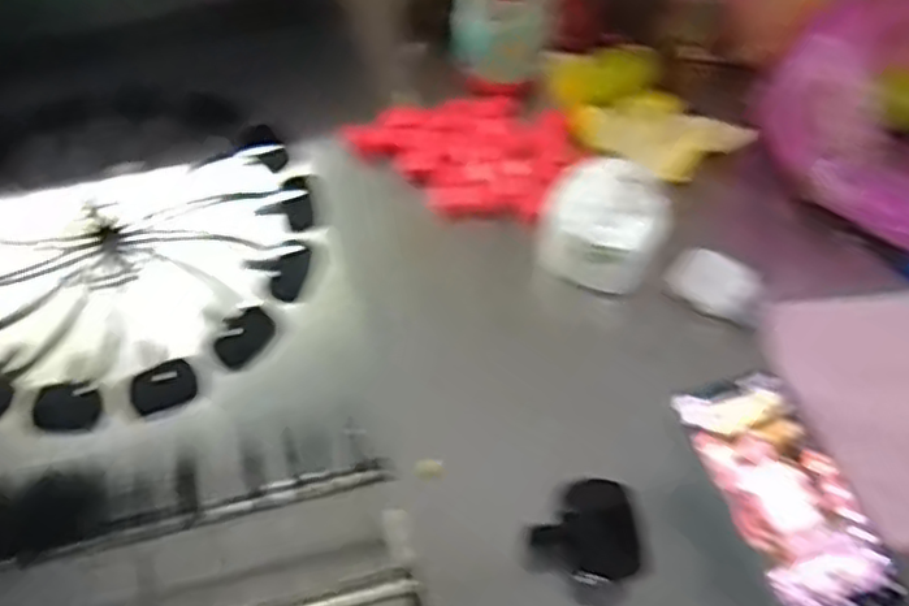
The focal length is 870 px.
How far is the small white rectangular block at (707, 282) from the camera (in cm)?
60.9
